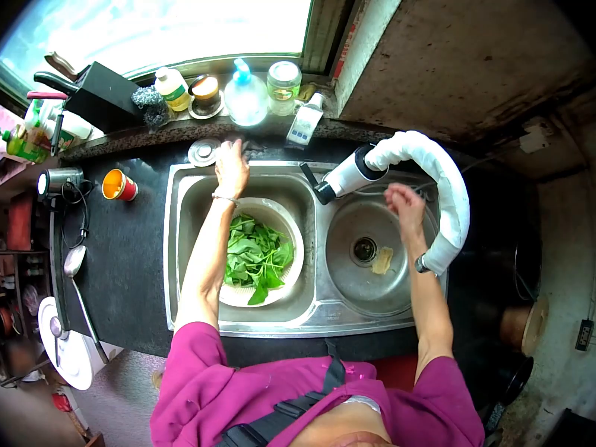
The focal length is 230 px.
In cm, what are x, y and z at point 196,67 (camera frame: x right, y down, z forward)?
(-22.6, -35.7, 38.9)

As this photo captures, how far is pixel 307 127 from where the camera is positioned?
0.463 m

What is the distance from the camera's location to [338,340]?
48.1cm

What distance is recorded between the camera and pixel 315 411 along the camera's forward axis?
6.88 inches

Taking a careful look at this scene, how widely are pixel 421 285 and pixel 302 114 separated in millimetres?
427

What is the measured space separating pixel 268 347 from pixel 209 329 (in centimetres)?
27.4

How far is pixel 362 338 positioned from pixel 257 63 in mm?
708

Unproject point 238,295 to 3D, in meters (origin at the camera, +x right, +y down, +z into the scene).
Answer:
(-0.163, 0.197, 0.588)

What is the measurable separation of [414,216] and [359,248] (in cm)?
36.8

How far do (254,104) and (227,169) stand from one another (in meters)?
0.148

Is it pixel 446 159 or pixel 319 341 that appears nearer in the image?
pixel 446 159

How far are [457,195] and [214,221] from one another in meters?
0.363

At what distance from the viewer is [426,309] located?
1.176 ft

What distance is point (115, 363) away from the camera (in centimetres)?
109.5

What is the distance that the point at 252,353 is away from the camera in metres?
0.473

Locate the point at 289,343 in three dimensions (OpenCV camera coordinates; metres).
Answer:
(-0.019, 0.281, 0.481)

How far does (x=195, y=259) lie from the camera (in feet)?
1.146

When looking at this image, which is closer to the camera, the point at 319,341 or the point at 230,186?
the point at 230,186

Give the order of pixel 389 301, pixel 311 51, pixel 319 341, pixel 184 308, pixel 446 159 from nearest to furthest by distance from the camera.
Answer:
1. pixel 446 159
2. pixel 184 308
3. pixel 311 51
4. pixel 319 341
5. pixel 389 301

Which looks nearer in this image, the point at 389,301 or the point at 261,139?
the point at 261,139

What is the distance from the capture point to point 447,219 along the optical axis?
0.197 m

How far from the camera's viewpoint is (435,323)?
33.2cm

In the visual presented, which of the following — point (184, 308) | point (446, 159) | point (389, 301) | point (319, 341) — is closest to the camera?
point (446, 159)
